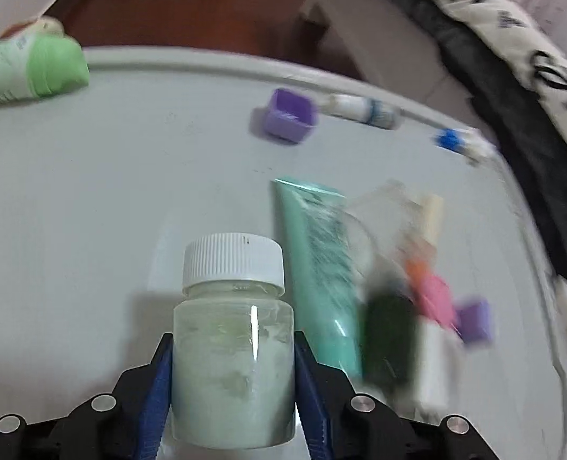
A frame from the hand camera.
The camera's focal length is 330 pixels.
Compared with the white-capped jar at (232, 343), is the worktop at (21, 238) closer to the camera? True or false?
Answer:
false
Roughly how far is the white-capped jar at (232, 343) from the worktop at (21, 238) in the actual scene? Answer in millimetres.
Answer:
Looks like 129 millimetres.
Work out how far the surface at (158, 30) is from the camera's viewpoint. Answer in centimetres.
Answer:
It's 90.8 centimetres away.
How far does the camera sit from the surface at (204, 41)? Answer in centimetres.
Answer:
93.9 centimetres, roughly.
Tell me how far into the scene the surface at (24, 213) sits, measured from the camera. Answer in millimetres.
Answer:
It's 134 millimetres away.
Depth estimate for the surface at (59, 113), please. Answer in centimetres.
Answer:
That's 17.0 centimetres.
